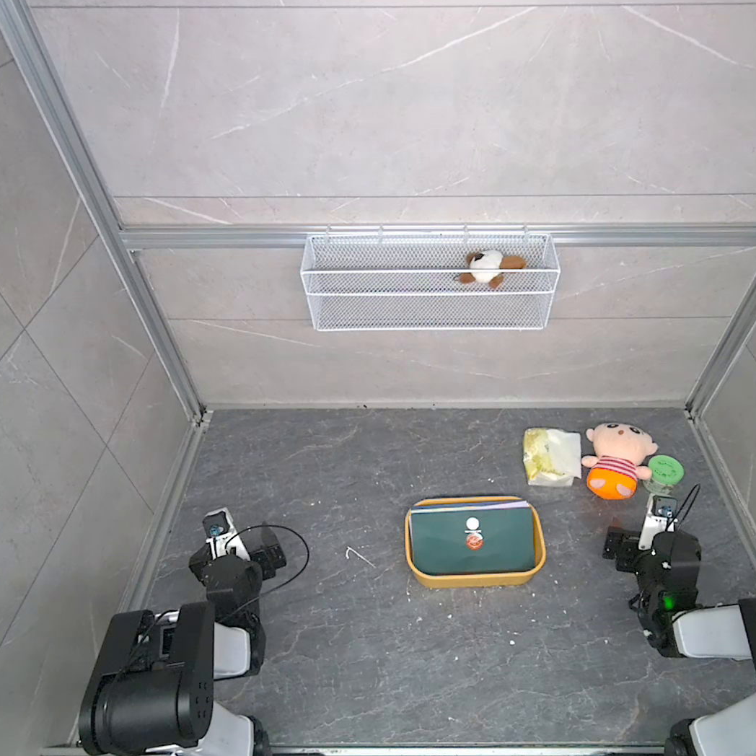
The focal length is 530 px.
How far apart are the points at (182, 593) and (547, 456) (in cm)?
74.5
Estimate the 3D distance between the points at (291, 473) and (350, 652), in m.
0.405
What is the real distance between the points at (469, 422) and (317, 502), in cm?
38.8
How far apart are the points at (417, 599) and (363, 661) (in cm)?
13.8
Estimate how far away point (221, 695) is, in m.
0.830
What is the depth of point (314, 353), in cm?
115.1
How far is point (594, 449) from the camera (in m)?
1.096
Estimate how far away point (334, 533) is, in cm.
101.7
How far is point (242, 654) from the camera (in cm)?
66.3
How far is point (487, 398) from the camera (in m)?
1.241
